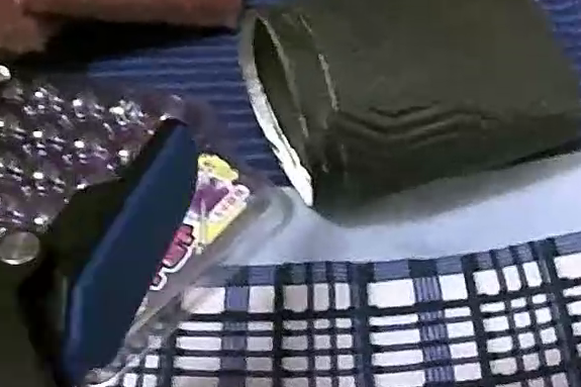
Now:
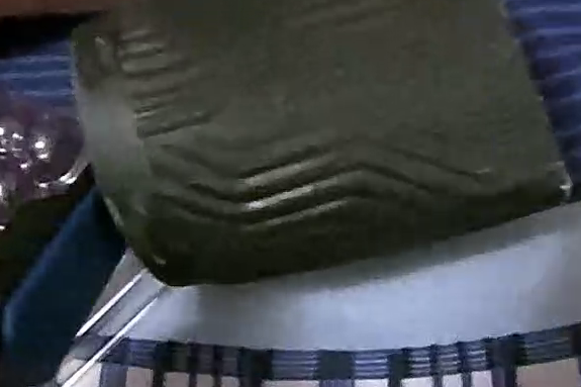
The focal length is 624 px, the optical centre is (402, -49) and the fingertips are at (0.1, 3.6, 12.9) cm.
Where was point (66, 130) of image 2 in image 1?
[189, 109]
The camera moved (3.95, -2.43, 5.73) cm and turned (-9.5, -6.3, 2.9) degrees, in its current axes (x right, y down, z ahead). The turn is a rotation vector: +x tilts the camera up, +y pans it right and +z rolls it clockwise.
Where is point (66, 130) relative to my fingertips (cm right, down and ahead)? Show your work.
Same point in image 1: (189, 109)
Lens distortion: too large to triangulate
Depth by eye ≈ 13.5 cm
Right of the camera ≈ -8.4 cm
Down from the camera ≈ 4.5 cm
From the fingertips = (right, down, depth) - fingertips = (-8.4, 4.5, 13.5) - (0.1, 3.6, 12.9) = (-8.5, 0.9, 0.6) cm
Between the fingers? no
